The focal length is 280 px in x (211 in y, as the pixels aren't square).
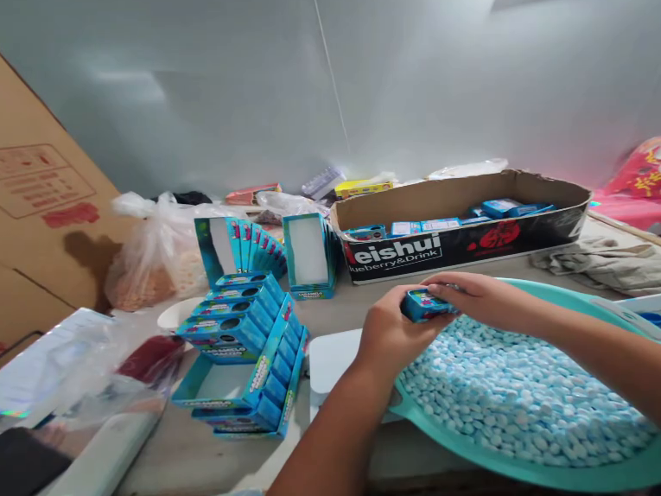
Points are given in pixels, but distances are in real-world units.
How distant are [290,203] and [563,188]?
774 mm

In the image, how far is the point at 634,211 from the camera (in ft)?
3.54

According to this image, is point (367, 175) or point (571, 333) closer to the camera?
point (571, 333)

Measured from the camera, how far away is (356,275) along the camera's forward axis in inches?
23.38

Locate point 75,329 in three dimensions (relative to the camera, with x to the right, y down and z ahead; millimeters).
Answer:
(-517, 221, 589)

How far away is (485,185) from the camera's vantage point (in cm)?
77.0

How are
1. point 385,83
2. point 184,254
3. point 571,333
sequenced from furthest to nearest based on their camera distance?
point 385,83, point 184,254, point 571,333

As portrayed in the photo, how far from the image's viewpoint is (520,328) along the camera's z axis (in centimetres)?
23.7

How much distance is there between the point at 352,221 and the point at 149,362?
0.64 m

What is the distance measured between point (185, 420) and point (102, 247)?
66.3cm

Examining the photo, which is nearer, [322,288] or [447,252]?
[447,252]

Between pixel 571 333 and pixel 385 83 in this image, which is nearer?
pixel 571 333

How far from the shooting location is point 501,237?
0.52 meters

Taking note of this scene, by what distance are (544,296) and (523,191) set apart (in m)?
0.50

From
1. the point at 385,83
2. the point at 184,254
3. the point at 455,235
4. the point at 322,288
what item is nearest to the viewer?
the point at 455,235

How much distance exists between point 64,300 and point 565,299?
1004 millimetres

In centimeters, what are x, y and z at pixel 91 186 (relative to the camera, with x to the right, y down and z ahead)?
(-63.1, -21.3, 81.7)

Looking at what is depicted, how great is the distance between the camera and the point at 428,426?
230 mm

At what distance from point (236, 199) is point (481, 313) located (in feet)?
3.74

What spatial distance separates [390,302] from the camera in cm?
29.3

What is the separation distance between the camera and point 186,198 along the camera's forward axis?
116.2cm

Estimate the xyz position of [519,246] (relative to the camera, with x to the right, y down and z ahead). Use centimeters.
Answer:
(40.4, -0.4, 55.6)

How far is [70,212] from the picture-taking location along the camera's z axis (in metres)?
0.75
